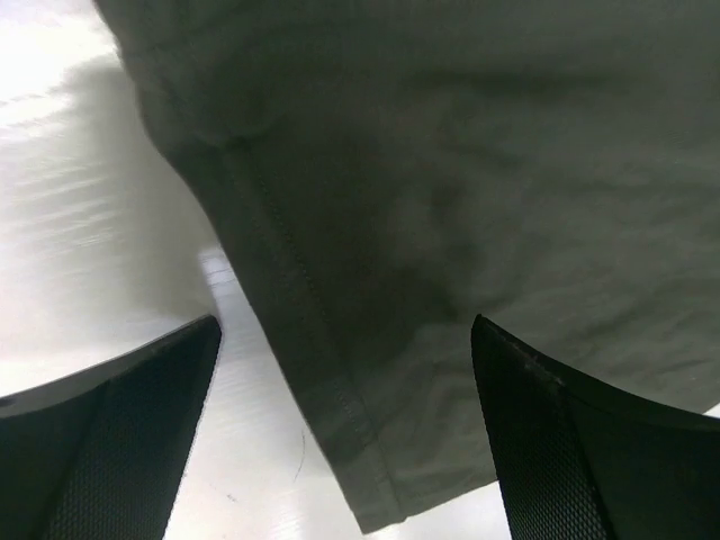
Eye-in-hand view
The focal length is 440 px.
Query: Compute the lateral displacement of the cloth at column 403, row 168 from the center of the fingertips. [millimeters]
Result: 20 mm to the right, approximately.
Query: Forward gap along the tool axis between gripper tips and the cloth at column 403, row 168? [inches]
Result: 1.1 in forward.
